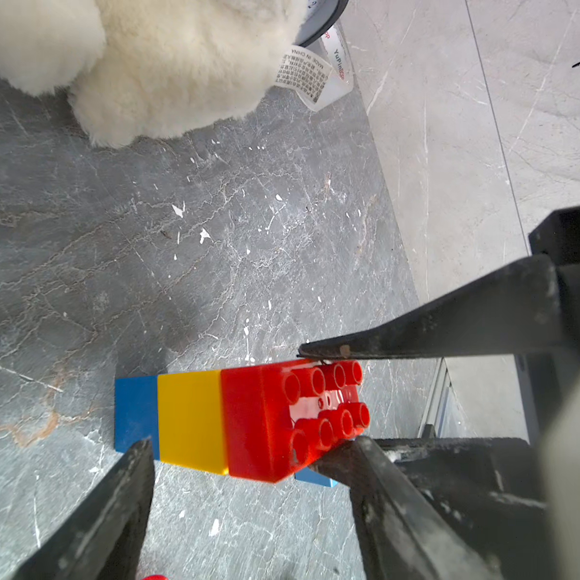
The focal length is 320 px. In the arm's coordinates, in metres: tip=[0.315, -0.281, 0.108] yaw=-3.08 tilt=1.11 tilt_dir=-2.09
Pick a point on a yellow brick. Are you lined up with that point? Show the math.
Yellow brick: pixel (193, 443)
Where the gripper would land if it went straight down: (237, 458)
Offset right in the image: about 0.004 m
Offset up in the image: about 0.002 m
Image right, in the arm's axes = (cos(yaw), sin(yaw)) = (cos(-3.08), sin(-3.08)) = (-0.998, -0.062)
Image up, in the arm's axes = (-sin(yaw), cos(yaw)) = (0.062, -0.998)
Move = offset right * image right + offset up * image up = 0.004 * (-0.998, -0.062) + 0.002 * (0.062, -0.998) = (-0.004, -0.002) m
New position = tip + move = (0.315, -0.281) + (-0.004, -0.002) = (0.311, -0.283) m
Distance to move = sqrt((-0.004)^2 + (-0.002)^2) = 0.004 m
Lined up (within 0.02 m)? 0.004 < 0.02, so yes
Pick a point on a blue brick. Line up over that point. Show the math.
Blue brick: pixel (135, 391)
Where the gripper would land if it went straight down: (237, 458)
Offset right in the image: about 0.001 m
Offset up in the image: about 0.021 m
Image right, in the arm's axes = (cos(yaw), sin(yaw)) = (cos(-3.08), sin(-3.08)) = (-0.998, -0.062)
Image up, in the arm's axes = (-sin(yaw), cos(yaw)) = (0.062, -0.998)
Move = offset right * image right + offset up * image up = 0.001 * (-0.998, -0.062) + 0.021 * (0.062, -0.998) = (0.000, -0.021) m
New position = tip + move = (0.315, -0.281) + (0.000, -0.021) = (0.315, -0.302) m
Distance to move = sqrt(0.000^2 + (-0.021)^2) = 0.021 m
Lined up to begin with (within 0.02 m)? 0.021 >= 0.02, so no
